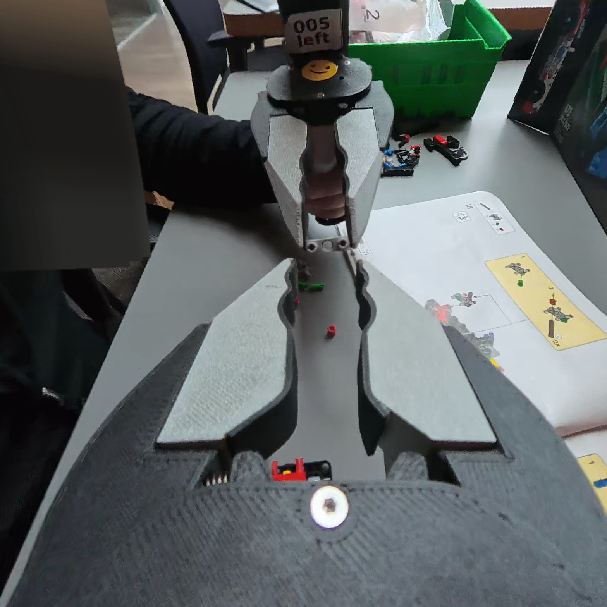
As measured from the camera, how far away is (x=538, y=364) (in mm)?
229

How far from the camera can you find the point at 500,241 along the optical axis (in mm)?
312

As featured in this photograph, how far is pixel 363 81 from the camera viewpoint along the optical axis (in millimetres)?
205

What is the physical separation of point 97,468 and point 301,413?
18.9cm

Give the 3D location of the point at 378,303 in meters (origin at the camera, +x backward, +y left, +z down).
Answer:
(-0.102, -0.026, 0.000)

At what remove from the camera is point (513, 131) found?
0.43 meters

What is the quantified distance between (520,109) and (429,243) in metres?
0.31

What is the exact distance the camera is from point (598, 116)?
0.32 meters

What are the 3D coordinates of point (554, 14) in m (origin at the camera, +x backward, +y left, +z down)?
(-0.345, -0.311, -0.356)

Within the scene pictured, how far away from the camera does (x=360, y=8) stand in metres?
0.43

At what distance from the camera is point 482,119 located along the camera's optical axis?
452 mm

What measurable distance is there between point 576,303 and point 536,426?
0.28 meters

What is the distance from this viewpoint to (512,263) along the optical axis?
29.3cm

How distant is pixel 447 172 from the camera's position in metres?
0.39

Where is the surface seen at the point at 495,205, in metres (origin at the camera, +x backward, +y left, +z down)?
(-0.343, -0.227, -0.116)

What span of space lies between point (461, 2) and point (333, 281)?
665 mm

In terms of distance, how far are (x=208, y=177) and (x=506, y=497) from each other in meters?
0.37
